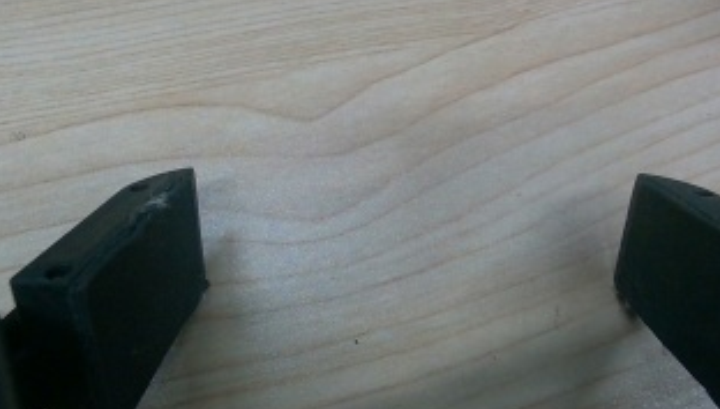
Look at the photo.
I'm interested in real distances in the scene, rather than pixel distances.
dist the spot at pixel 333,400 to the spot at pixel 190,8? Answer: Approximately 10.2 centimetres.
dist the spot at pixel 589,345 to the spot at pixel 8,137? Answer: Approximately 13.2 centimetres.
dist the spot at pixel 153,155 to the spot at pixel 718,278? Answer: Approximately 10.6 centimetres.
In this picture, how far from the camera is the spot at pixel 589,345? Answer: Approximately 9.6 centimetres.
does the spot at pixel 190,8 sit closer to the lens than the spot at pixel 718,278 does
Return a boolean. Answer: False
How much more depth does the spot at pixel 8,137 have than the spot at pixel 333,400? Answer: Approximately 2.0 centimetres.
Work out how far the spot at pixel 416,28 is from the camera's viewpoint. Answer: Approximately 12.6 centimetres.
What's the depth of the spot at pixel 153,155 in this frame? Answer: Approximately 11.1 centimetres.
